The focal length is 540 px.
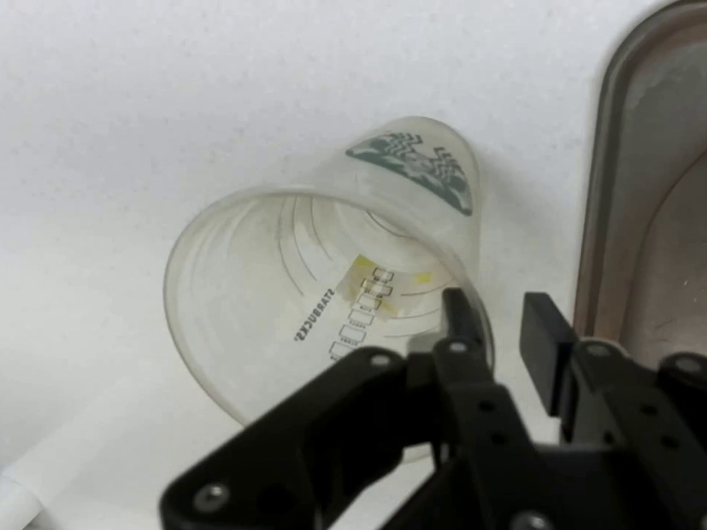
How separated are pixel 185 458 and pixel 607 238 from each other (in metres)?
0.40

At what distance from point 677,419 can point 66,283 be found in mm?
430

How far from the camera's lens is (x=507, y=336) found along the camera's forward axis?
29.6 centimetres

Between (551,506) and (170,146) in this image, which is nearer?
(551,506)

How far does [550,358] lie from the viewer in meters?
0.14

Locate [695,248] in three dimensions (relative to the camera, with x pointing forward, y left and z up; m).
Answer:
(0.414, -0.276, 0.013)

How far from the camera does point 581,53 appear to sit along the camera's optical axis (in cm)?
21.7

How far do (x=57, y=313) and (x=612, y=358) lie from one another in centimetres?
44.0

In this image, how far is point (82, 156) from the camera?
13.97 inches

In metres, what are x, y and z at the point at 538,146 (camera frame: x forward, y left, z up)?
(0.241, -0.085, 0.054)

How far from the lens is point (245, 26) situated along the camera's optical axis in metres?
0.27

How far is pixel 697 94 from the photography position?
22.3cm

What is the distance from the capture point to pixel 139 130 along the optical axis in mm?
327

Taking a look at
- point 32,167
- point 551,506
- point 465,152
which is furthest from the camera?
point 32,167

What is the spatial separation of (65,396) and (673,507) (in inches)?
21.03

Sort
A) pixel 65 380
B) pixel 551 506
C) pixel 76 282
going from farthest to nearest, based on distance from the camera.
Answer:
pixel 65 380 > pixel 76 282 > pixel 551 506

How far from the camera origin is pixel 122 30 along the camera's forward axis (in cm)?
30.0

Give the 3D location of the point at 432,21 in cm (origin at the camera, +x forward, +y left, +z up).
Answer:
(23.4, -3.5, 10.6)

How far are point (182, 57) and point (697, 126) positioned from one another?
0.838 ft

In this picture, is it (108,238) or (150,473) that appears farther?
(150,473)

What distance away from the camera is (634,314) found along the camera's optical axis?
454 millimetres

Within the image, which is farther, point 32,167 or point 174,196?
point 32,167

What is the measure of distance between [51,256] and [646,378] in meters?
0.42
